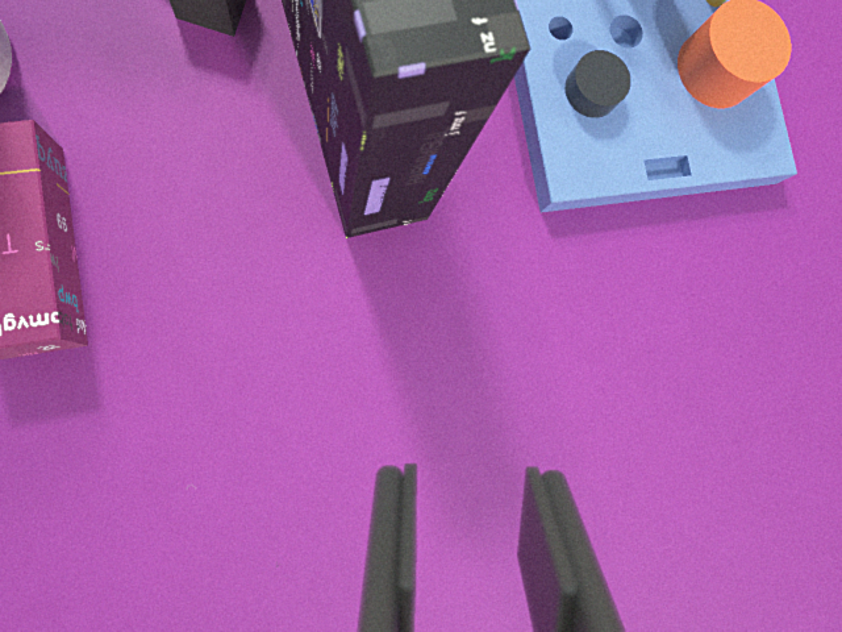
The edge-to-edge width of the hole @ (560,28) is 12 mm.
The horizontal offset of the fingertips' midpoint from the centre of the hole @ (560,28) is 212 mm.
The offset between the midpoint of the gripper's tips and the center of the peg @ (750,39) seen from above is 246 mm.
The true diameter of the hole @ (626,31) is 17 mm.
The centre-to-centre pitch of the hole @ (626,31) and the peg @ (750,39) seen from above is 49 mm.
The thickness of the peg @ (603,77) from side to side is 27 mm.
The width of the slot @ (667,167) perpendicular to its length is 10 mm.
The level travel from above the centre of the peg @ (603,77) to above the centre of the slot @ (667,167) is 52 mm.
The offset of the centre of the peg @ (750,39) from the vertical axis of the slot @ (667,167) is 60 mm.
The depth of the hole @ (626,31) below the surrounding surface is 10 mm.
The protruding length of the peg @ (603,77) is 12 mm.
